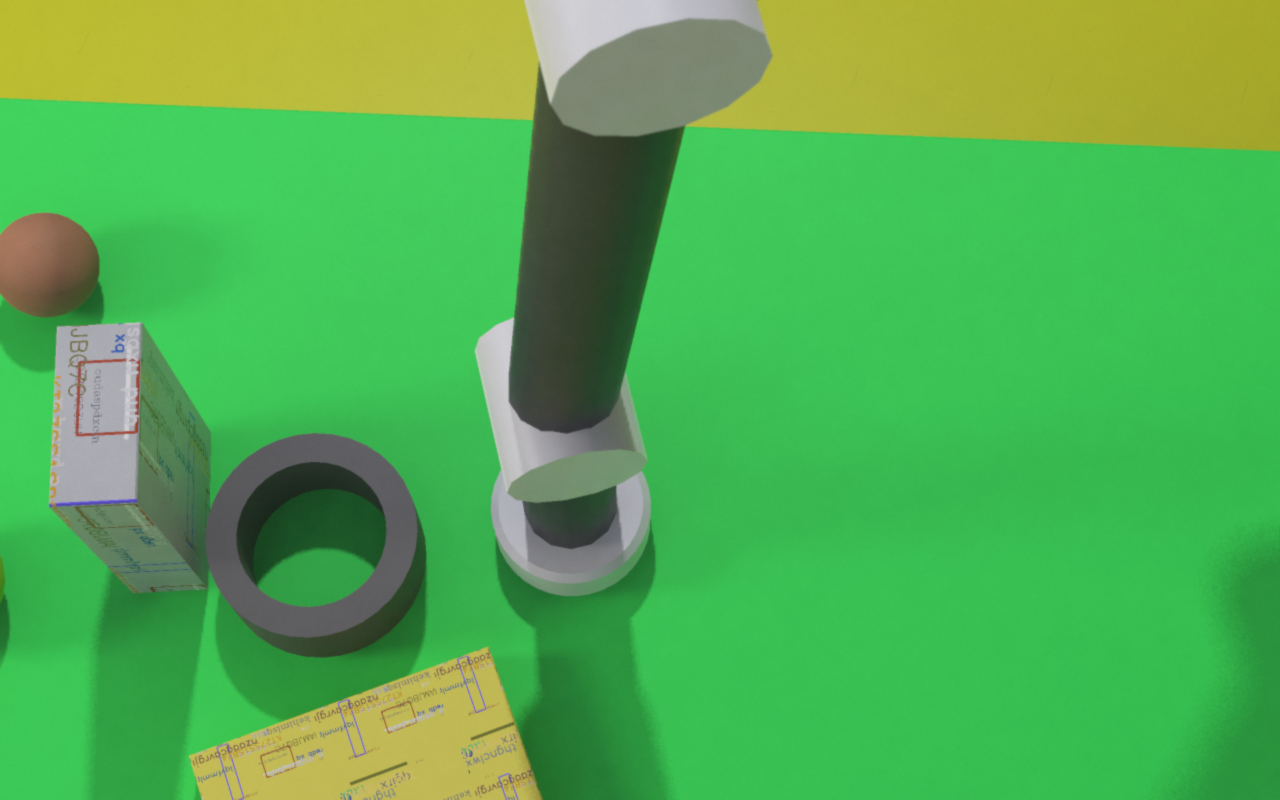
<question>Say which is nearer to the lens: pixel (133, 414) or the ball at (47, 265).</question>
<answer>I'd say pixel (133, 414).</answer>
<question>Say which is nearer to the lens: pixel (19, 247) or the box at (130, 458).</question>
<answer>I'd say the box at (130, 458).</answer>
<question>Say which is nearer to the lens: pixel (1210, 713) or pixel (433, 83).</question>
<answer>I'd say pixel (1210, 713).</answer>
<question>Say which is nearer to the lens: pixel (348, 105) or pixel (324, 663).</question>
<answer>I'd say pixel (324, 663).</answer>
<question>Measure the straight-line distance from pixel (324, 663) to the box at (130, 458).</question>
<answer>The distance is about 7 in.</answer>
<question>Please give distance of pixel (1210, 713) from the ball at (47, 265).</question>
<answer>That's roughly 26 in.</answer>
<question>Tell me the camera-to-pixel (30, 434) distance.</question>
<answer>Estimated at 43 in.</answer>
